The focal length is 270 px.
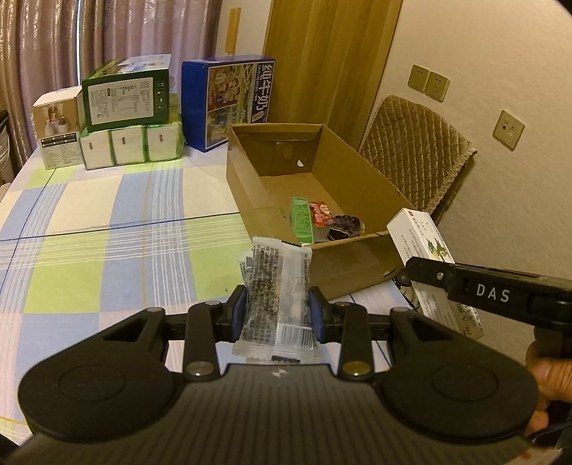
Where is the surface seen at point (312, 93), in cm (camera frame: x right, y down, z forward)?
(12.0, -47.8, 86.3)

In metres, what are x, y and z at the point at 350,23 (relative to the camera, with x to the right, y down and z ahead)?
(0.246, -0.705, 0.704)

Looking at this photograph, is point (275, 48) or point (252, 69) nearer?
point (252, 69)

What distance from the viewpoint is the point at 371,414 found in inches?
1.73

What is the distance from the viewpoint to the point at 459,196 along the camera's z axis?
0.72m

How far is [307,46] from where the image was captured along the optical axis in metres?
0.73

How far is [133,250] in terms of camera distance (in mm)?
394

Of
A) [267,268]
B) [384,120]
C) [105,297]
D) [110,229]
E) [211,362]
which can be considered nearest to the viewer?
[211,362]

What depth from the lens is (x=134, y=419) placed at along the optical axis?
0.04 m

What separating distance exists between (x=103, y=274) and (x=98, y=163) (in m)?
0.33

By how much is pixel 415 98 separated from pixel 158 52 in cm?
132.3

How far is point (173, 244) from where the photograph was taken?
421 mm

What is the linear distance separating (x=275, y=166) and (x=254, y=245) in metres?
0.45

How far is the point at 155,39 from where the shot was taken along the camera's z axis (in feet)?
3.54

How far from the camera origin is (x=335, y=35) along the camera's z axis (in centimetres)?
72.6

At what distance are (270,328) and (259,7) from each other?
96.0 cm

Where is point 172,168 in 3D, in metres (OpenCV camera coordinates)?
(-0.250, -0.138, 0.580)

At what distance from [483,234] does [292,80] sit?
0.80m

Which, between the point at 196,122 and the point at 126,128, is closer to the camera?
the point at 126,128

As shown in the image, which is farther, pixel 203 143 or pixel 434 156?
pixel 434 156

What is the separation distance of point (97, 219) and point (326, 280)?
423 millimetres

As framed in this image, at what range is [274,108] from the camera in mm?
856

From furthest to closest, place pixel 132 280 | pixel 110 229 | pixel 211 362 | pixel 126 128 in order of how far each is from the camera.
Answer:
pixel 126 128 → pixel 110 229 → pixel 132 280 → pixel 211 362
